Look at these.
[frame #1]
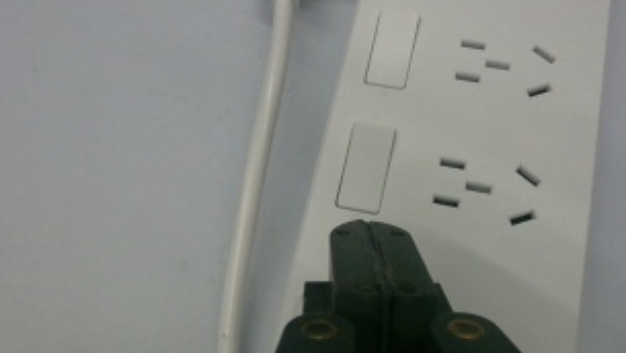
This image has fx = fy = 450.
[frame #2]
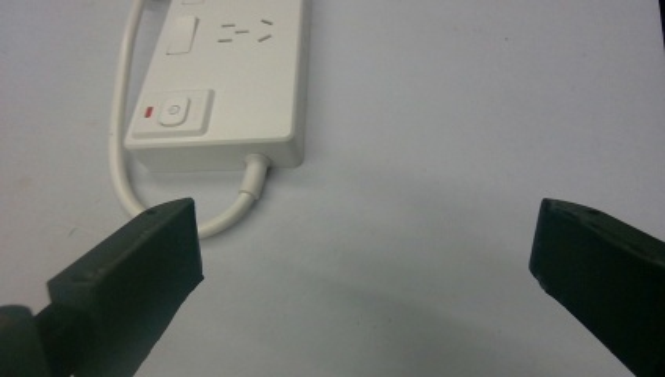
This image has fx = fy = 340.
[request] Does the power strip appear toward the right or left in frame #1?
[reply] right
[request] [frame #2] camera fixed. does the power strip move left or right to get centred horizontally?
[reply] right
